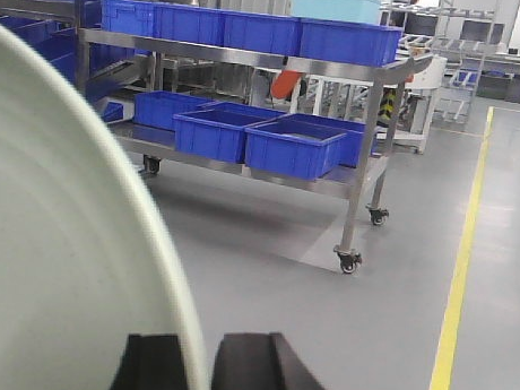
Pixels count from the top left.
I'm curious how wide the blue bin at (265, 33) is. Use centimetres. Approximately 13.9 centimetres.
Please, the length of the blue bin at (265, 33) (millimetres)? Approximately 316 millimetres.
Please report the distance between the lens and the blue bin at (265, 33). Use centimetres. Approximately 215.2 centimetres.
